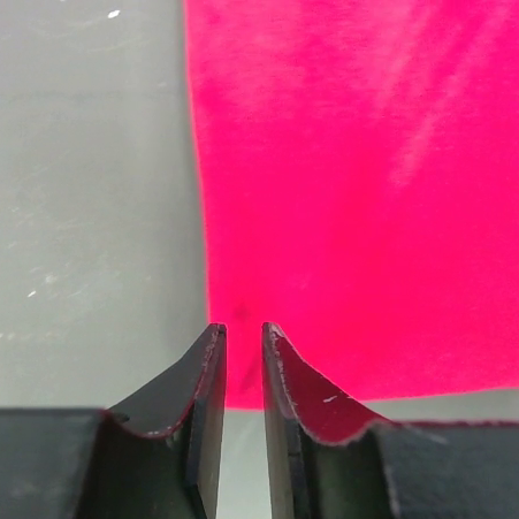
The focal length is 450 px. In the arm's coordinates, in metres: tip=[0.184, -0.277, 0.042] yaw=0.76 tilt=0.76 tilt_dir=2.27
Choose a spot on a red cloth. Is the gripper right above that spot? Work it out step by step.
Red cloth: at (401, 150)
Where the gripper would land: (240, 324)
Gap right in the picture ≈ 0.059 m
Gap up in the picture ≈ 0.062 m
Picture right, in the arm's axes = (cos(yaw), sin(yaw)) = (cos(0.76), sin(0.76)) = (0.725, 0.689)
Picture up, in the arm's axes = (-sin(yaw), cos(yaw)) = (-0.689, 0.725)
Move = gap right × picture right + gap up × picture up = 0.059 × (0.725, 0.689) + 0.062 × (-0.689, 0.725) = (0.000, 0.086) m
Target = tip + move = (0.184, -0.277) + (0.000, 0.086) = (0.184, -0.191) m
Distance to move = √(0.000² + 0.086²) = 0.086 m
Lined up (within 0.02 m)? 0.086 ≥ 0.02, so no
